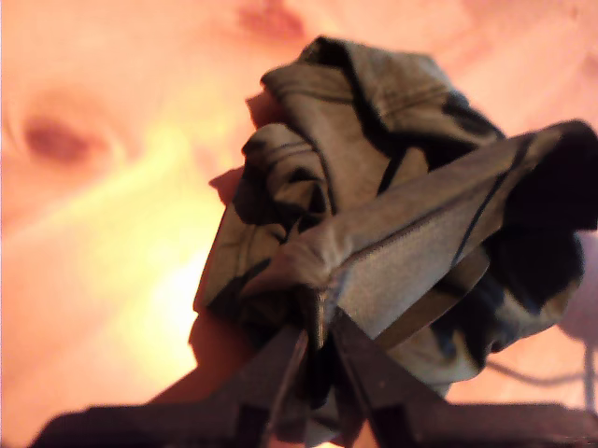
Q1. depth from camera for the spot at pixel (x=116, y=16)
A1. 19.8cm

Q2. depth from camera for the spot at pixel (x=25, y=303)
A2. 14.8cm

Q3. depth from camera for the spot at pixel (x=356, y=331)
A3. 11.1cm

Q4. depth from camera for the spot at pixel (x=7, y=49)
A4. 17.5cm

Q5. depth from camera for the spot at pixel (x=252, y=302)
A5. 13.1cm

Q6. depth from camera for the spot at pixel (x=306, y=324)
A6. 11.3cm

